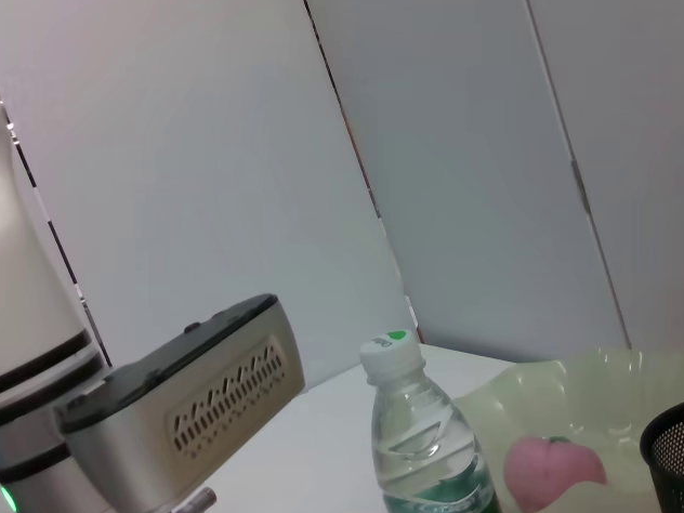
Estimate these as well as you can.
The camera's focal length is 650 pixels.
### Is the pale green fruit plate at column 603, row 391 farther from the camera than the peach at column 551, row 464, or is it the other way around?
The pale green fruit plate.

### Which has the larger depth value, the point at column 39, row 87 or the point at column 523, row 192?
The point at column 39, row 87.

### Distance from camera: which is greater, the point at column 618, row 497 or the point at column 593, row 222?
The point at column 593, row 222.

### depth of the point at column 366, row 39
About 789 millimetres.

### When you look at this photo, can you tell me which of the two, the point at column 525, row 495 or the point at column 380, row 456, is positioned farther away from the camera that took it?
The point at column 525, row 495.

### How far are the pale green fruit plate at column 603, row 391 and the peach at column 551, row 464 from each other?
About 133 millimetres.

